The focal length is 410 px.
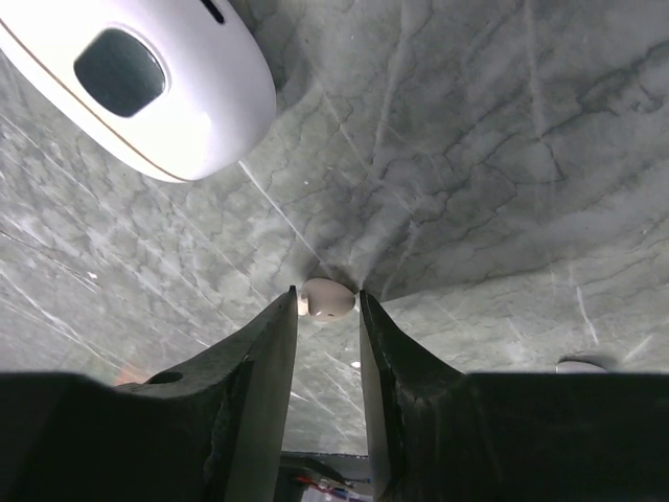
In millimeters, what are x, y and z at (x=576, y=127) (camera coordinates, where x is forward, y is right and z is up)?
(80, 46, 24)

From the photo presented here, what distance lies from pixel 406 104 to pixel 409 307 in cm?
8.1

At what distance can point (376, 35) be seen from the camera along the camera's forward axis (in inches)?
3.03

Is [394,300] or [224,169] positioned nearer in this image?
[224,169]

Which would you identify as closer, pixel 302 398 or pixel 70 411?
pixel 70 411

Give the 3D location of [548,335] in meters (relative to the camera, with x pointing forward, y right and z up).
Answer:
(0.137, 0.069, -0.029)

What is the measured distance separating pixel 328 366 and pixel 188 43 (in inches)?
6.95

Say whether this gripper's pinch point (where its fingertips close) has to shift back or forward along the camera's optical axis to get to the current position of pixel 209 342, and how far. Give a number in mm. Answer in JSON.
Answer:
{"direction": "forward", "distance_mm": 88}

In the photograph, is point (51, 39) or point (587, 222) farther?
point (587, 222)

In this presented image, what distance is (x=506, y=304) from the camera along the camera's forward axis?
130 mm

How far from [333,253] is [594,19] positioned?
0.091 m

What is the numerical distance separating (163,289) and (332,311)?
0.094m

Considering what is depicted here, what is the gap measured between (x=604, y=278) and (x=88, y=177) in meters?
0.165

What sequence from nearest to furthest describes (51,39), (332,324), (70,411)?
(70,411), (51,39), (332,324)

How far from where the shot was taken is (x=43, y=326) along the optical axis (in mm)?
323

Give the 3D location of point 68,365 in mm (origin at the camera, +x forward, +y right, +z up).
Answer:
(419, -282, -120)

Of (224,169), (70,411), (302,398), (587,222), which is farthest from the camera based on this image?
(302,398)

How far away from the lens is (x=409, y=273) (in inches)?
5.19

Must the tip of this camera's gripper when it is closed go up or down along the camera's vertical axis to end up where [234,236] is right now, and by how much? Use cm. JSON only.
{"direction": "up", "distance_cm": 2.3}

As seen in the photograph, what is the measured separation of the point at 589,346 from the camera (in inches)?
5.31

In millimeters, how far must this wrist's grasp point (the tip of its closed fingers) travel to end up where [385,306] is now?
22

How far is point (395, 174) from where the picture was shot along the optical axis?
102mm

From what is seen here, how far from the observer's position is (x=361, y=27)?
0.252 feet

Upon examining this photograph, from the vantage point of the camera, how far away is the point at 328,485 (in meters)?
0.486

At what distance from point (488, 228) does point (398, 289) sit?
43 millimetres

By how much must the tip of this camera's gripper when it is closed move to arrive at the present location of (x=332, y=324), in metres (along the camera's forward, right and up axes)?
(0.026, 0.001, -0.014)

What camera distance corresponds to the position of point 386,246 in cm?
12.5
